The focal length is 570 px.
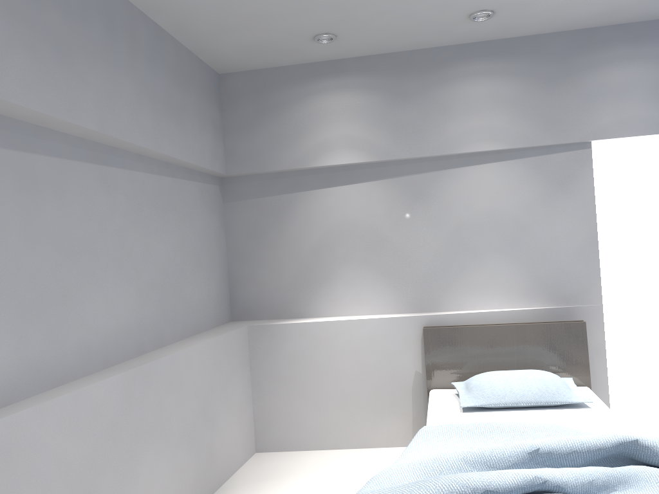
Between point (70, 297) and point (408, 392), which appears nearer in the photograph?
point (70, 297)

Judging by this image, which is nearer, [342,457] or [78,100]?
[78,100]

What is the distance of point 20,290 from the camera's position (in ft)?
7.30

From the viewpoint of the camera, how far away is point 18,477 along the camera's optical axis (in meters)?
2.00

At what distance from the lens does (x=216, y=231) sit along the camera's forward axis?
4.18 metres

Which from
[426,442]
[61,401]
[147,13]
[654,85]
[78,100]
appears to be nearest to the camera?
[61,401]

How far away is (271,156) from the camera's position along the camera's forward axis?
4165 millimetres

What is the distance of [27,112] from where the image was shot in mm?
2179

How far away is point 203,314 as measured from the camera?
152 inches

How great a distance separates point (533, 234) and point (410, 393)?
1.39 metres

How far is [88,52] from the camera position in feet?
8.35

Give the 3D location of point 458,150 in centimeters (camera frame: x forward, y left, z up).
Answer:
(394, -89, 66)

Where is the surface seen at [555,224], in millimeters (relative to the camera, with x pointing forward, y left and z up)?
(3883, -1539, 151)

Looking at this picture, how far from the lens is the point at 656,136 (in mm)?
3825

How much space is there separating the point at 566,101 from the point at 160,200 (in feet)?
8.93

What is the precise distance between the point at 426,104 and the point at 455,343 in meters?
1.66

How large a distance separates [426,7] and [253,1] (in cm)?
100

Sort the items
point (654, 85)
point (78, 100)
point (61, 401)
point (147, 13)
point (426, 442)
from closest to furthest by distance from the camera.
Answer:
point (61, 401), point (78, 100), point (426, 442), point (147, 13), point (654, 85)

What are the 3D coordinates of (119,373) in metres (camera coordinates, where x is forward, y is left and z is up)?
(2.60, 0.96, -0.58)

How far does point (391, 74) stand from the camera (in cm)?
402

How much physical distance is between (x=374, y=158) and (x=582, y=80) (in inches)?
58.0

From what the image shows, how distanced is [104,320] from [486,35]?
9.70 feet

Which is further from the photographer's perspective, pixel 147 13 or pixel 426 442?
pixel 147 13
